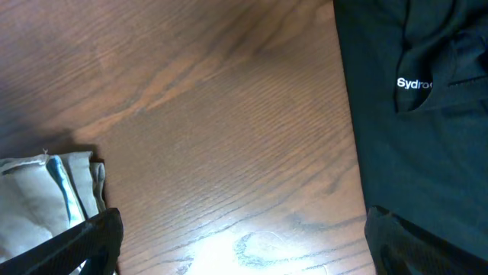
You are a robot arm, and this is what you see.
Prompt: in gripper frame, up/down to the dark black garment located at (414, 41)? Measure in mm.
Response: up by 55 mm

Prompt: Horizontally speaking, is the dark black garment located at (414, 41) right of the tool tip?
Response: yes

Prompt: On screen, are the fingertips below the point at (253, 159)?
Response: yes

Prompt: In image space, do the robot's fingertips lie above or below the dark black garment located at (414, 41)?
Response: below

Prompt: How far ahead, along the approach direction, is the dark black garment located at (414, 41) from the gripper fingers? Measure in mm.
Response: 206 mm

